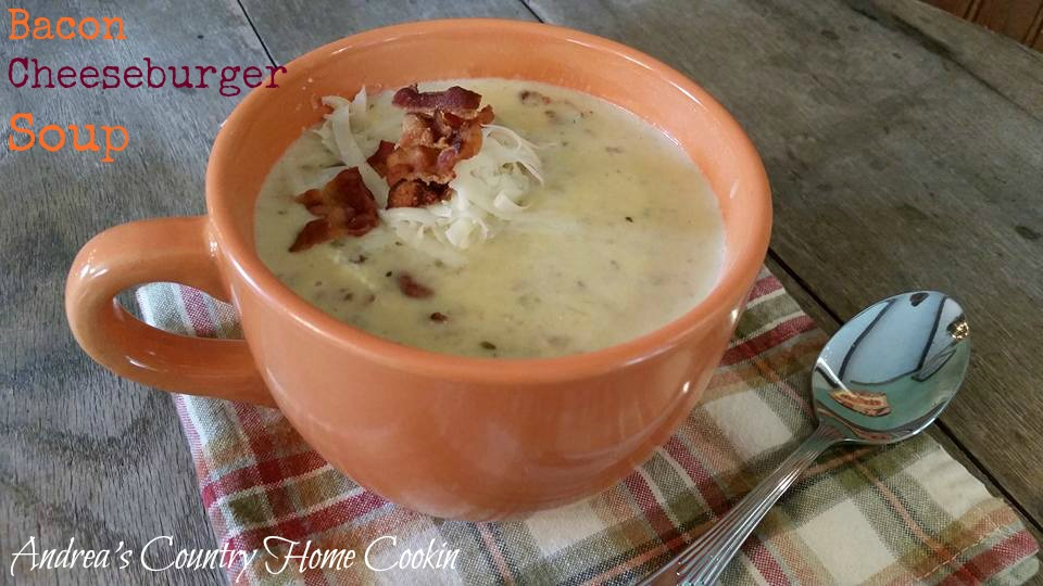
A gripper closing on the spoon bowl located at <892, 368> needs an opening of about 4.8 centimetres.
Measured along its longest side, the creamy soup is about 10.8 centimetres.
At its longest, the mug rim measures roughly 11.5 centimetres.
